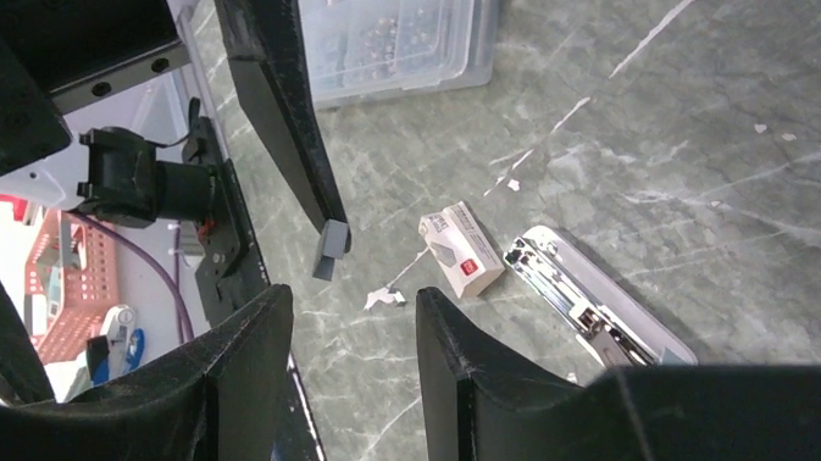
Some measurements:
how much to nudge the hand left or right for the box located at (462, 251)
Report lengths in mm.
57 mm right, approximately.
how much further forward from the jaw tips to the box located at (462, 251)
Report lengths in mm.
That'd be 109 mm.
